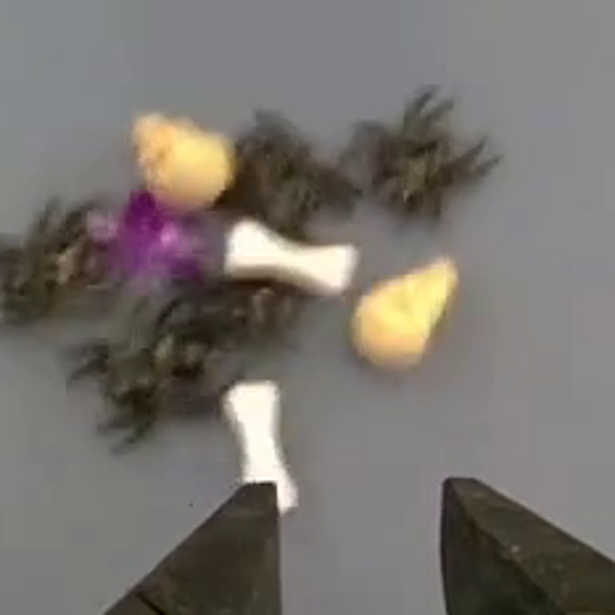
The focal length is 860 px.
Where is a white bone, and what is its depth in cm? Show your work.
Pixel: (262, 257)
Edge pixels: (228, 245), (352, 272)
Span in the image = √((352 - 228)² + (272 - 245)²) = 127 px
Physical span ≈ 2.5 cm
Distance = focal length × physical span / span in the image = 860 × 2.5 / 127 = 16.9 cm
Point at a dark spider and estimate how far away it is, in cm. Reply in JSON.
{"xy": [415, 164], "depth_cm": 18.1}
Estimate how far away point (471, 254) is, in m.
0.18
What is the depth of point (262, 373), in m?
0.17
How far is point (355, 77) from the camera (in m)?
0.19
